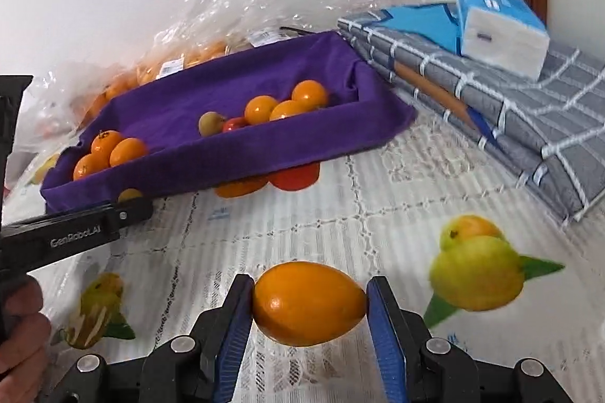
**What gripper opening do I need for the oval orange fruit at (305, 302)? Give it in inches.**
1.6

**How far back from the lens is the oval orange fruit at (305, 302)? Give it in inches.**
4.0

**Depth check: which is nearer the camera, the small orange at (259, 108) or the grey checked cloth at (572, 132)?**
grey checked cloth

